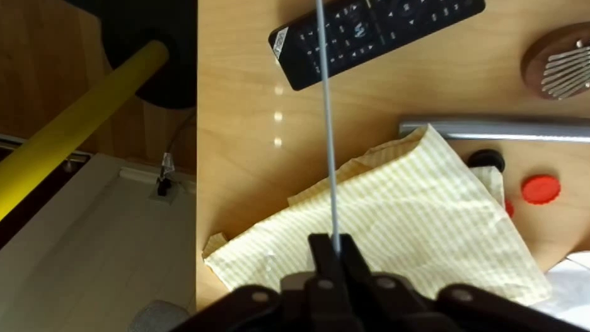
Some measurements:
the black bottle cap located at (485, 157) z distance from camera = 44.1 cm
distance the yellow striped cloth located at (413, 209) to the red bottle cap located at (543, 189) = 13.0 cm
